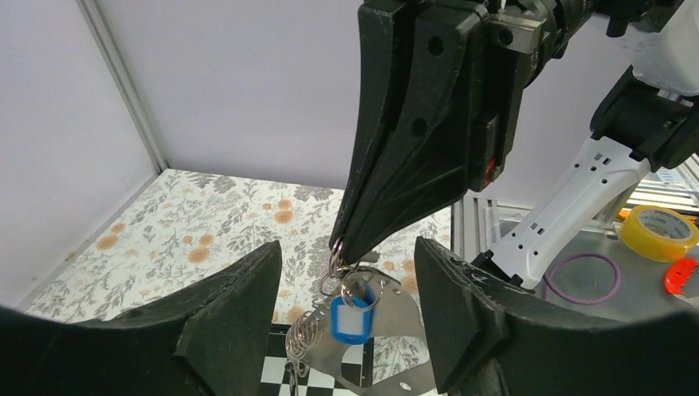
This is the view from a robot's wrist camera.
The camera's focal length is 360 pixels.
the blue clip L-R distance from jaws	0.2 cm right.
